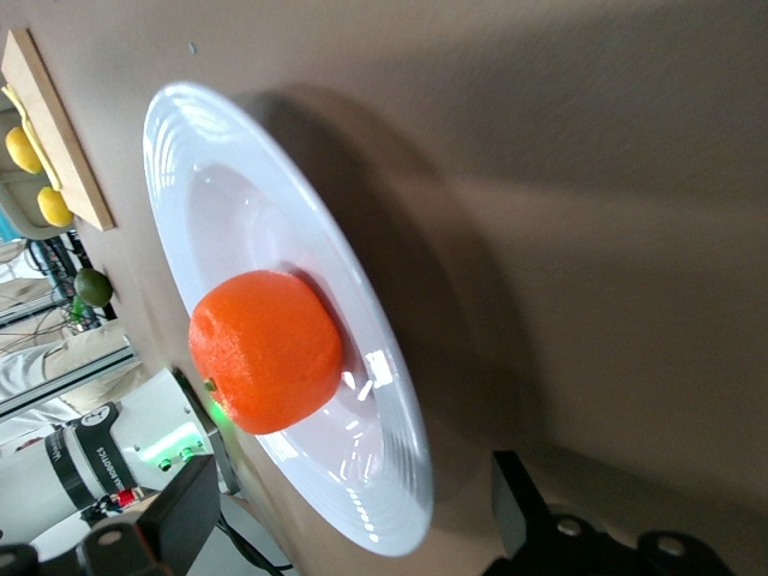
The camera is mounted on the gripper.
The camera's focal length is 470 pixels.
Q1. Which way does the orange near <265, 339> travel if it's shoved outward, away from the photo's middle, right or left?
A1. left

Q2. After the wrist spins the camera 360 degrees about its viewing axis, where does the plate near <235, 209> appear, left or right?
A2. left

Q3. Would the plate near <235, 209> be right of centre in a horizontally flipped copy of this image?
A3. yes

